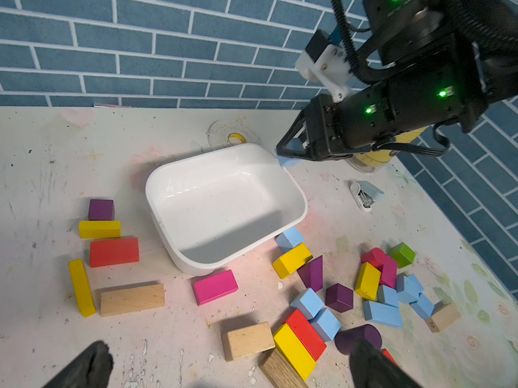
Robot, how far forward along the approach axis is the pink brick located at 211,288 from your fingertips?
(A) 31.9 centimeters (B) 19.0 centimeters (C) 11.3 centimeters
(B) 19.0 centimeters
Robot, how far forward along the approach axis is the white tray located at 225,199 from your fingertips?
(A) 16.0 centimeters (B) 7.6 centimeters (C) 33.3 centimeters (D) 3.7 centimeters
(C) 33.3 centimeters
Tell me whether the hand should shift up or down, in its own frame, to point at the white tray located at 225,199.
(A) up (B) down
(B) down
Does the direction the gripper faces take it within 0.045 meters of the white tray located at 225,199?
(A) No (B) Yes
(A) No
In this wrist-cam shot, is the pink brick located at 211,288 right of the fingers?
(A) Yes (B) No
(B) No
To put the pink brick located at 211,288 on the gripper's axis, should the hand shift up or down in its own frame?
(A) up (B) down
(B) down
